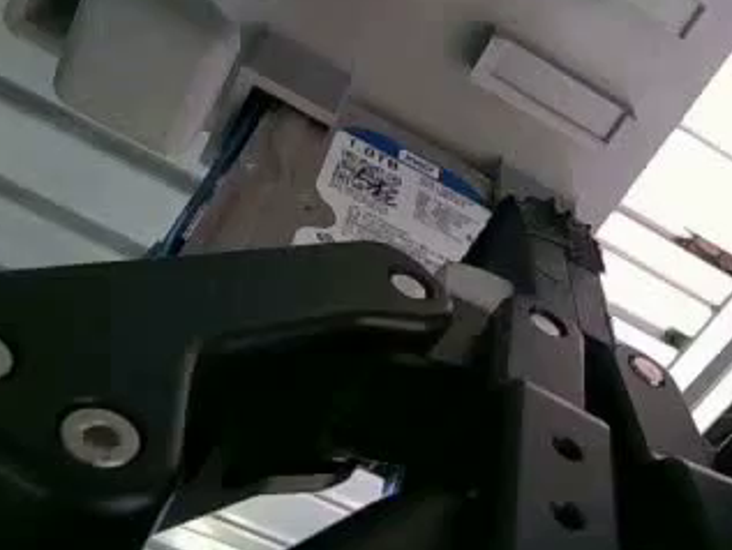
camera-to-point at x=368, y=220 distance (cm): 26.8
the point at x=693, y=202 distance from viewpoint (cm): 34.1
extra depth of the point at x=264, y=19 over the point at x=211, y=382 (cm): 22.0
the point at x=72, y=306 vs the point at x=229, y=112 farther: point at x=229, y=112
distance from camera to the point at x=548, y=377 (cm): 10.6
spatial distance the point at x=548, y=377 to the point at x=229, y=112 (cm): 21.0
